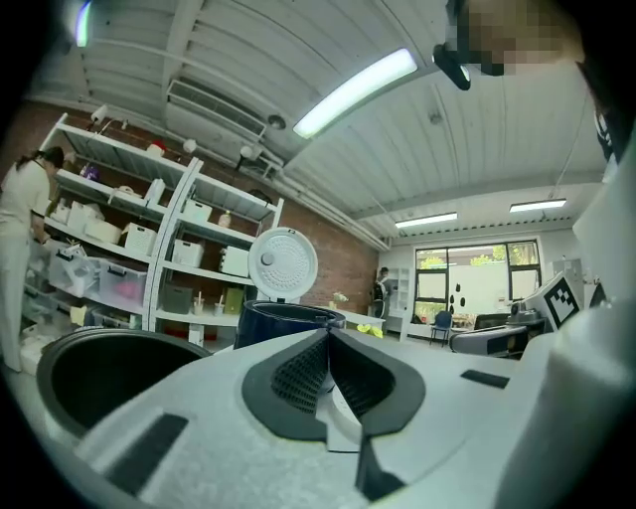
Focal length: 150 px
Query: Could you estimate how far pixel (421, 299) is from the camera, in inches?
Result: roughly 148.1 in
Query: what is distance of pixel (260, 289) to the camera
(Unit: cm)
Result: roughly 46.1 cm
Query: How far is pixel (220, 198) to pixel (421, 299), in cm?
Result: roughly 499.4 cm
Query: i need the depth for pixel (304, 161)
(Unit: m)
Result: roughly 2.099 m
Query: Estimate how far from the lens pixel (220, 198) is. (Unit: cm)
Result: roughly 145.5 cm
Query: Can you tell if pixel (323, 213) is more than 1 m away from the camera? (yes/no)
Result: yes
